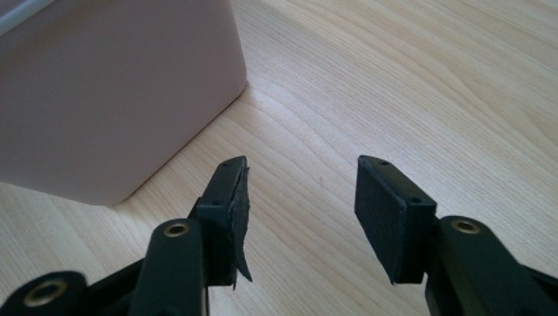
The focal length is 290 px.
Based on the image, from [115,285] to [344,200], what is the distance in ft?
0.49

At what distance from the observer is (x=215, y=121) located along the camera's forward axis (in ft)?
0.72

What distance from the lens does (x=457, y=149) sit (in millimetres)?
197

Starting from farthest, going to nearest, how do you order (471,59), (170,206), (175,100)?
(471,59), (170,206), (175,100)

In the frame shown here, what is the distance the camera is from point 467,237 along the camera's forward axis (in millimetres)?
63

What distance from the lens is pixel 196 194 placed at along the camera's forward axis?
20.0 cm

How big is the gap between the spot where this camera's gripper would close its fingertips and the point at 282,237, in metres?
0.09

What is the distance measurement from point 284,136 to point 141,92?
100 mm

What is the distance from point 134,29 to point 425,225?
132mm

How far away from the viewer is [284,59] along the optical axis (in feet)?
0.77

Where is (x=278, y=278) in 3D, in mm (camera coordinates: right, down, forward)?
(0, 75, 177)

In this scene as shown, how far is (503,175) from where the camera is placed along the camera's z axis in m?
0.19

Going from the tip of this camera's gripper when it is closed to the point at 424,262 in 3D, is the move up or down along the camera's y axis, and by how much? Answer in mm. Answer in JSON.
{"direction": "down", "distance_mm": 21}

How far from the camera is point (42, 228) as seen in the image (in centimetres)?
20.0

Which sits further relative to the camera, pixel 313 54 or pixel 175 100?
pixel 313 54

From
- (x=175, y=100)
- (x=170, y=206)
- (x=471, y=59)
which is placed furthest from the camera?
(x=471, y=59)

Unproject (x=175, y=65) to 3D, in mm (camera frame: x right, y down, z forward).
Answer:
(-55, -50, 153)

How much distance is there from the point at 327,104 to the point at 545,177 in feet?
0.49

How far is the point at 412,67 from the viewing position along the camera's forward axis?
222mm

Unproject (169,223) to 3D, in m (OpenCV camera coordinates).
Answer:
(-0.027, 0.016, 0.071)

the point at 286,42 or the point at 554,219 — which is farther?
the point at 286,42

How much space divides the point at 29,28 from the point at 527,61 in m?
0.30

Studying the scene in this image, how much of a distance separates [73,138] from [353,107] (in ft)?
0.57

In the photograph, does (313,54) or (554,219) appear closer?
(554,219)

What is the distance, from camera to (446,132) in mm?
202

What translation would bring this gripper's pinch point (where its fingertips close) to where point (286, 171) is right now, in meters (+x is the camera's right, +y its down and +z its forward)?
(-0.003, 0.003, 0.088)

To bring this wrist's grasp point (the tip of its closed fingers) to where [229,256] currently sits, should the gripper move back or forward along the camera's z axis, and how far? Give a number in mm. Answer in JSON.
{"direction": "back", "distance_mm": 38}
